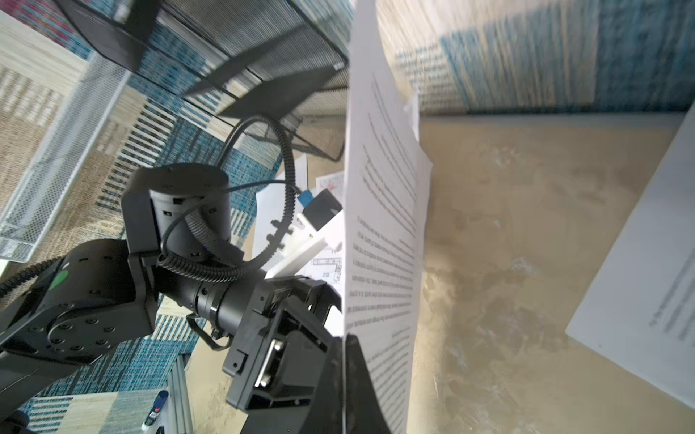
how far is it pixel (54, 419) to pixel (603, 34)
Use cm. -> About 115.3 centimeters.
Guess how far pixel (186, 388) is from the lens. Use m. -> About 0.616 meters.
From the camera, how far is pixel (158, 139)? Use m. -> About 0.569 meters.
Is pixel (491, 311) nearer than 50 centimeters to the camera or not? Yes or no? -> Yes.
